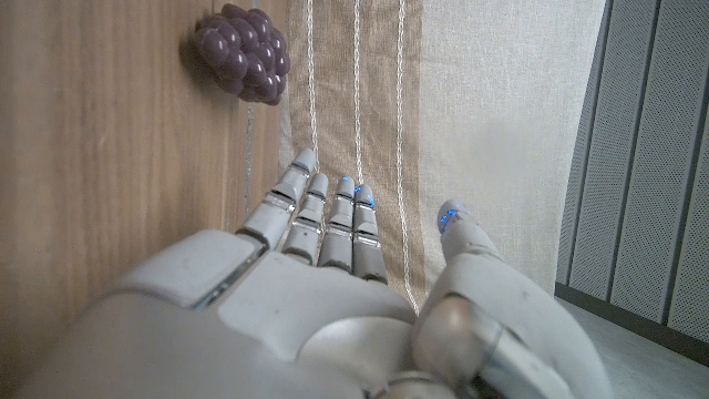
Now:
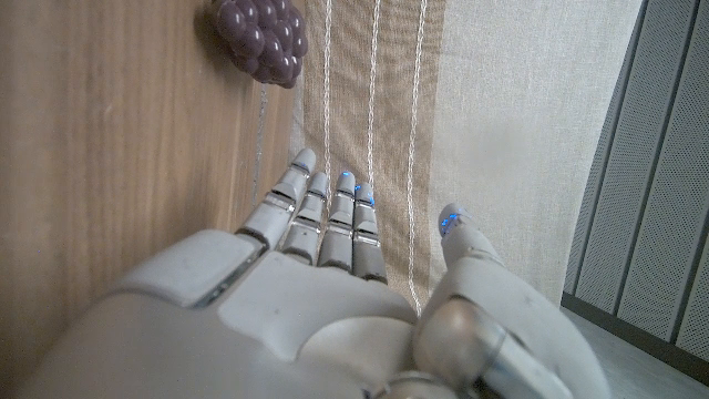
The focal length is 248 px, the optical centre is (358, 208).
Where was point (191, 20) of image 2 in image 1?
[176, 49]
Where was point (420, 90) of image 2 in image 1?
[403, 96]
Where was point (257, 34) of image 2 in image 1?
[240, 58]
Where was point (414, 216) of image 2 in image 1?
[406, 219]
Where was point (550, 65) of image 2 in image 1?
[525, 66]
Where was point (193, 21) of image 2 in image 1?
[178, 50]
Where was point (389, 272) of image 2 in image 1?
[387, 273]
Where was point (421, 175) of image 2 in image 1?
[410, 179]
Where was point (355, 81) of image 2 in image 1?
[339, 92]
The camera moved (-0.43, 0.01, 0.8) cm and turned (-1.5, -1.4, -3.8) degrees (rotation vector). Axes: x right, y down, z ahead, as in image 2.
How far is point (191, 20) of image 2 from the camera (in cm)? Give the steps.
In image 1: (176, 49)
Lens distortion: small, but non-square pixels can throw off triangulation
Estimated depth ≈ 14.5 cm
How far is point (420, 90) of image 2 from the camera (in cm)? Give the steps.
In image 1: (403, 96)
Lens distortion: small, but non-square pixels can throw off triangulation
Estimated depth ≈ 59.0 cm
